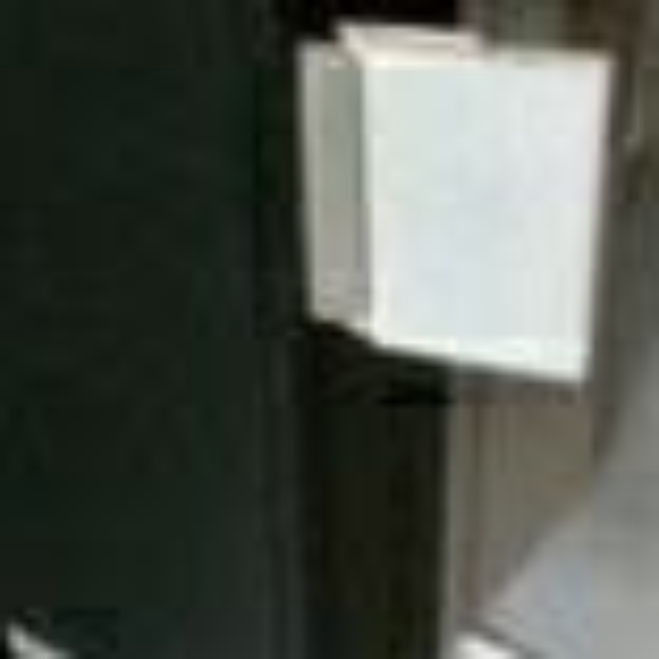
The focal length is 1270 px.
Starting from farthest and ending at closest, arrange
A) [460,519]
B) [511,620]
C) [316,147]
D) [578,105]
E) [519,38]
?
[511,620] > [460,519] > [519,38] > [316,147] > [578,105]

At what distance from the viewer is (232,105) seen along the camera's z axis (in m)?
0.175

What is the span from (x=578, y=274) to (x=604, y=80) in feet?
0.083

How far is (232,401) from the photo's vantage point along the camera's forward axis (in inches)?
7.98

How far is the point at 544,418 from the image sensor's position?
26.7cm

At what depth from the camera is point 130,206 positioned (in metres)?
0.196

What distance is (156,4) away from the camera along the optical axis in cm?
17.5

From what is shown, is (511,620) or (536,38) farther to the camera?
(511,620)

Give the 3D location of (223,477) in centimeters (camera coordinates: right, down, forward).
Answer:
(-1.8, 2.5, 21.3)

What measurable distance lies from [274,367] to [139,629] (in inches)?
3.26

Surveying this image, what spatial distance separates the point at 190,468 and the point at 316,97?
7.5 cm

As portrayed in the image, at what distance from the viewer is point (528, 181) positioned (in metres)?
0.159

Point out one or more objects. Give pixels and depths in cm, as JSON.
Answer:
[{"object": "black box", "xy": [38, 266], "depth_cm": 21.6}, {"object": "white block", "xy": [477, 206], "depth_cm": 16.4}]

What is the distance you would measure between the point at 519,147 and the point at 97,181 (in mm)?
71

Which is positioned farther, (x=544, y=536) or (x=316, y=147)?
(x=544, y=536)

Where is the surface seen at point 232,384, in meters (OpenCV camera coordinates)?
(-0.015, 0.009, 0.201)

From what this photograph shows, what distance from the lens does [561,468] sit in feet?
0.938

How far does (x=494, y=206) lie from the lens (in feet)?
0.535
